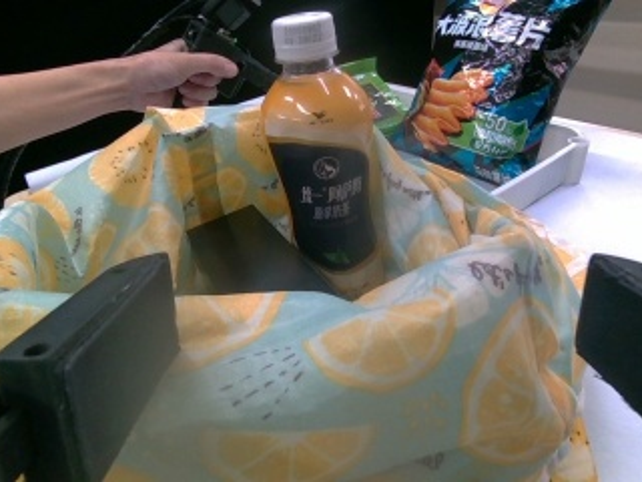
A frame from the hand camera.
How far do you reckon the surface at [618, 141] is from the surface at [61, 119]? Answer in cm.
55.7
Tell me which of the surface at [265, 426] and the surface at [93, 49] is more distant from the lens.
surface at [93, 49]
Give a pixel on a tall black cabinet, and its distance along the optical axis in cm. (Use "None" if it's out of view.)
None
